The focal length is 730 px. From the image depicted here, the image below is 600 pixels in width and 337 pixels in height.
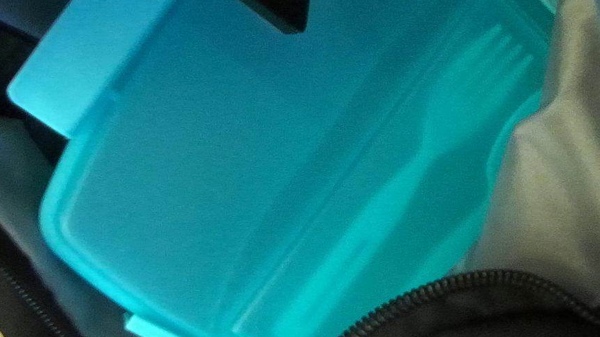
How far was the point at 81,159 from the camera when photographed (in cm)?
23.6

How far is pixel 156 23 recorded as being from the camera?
0.232 metres

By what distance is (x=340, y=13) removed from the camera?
244 millimetres

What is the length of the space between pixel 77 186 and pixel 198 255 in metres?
0.043

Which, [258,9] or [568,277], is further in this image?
[258,9]

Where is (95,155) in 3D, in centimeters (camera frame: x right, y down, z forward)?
(-6.1, -0.3, 23.6)

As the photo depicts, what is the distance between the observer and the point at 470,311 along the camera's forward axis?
0.158 meters

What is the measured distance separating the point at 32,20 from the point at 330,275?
125 mm

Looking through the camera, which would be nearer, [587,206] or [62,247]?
[587,206]

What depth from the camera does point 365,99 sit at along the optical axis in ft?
0.823

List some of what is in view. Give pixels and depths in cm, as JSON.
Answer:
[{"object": "fork", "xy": [431, 138], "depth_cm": 25.8}]

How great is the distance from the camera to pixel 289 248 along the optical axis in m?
0.255

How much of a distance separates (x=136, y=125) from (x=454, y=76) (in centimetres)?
10.8

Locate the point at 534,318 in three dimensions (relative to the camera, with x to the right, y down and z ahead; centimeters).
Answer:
(5.2, 3.3, 15.3)

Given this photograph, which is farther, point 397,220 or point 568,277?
point 397,220

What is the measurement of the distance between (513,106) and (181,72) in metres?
0.120

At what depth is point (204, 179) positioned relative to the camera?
24.4cm

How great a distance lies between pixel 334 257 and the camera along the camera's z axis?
0.848 ft
